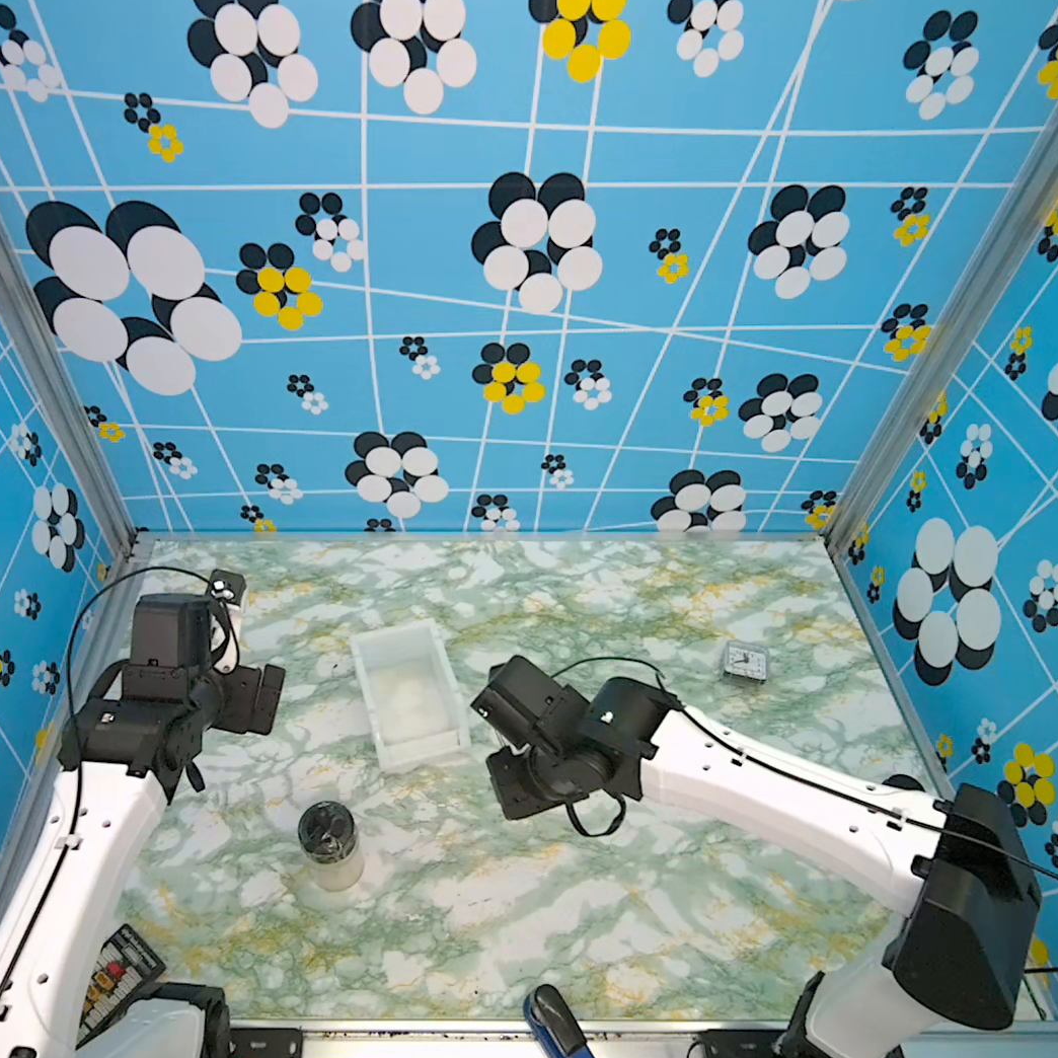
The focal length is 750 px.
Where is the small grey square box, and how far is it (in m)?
(749, 662), 1.041 m
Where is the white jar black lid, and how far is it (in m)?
(327, 833), 0.797 m
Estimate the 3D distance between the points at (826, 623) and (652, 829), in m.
0.454
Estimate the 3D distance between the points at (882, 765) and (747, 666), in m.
0.202
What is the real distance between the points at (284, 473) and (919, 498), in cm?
93.8
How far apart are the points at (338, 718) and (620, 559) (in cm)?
51.8
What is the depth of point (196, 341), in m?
1.006
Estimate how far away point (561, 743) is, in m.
0.601
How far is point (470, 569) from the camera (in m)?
1.184
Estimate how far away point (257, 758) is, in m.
0.978
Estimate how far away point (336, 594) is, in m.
1.150
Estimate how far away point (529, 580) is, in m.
1.172
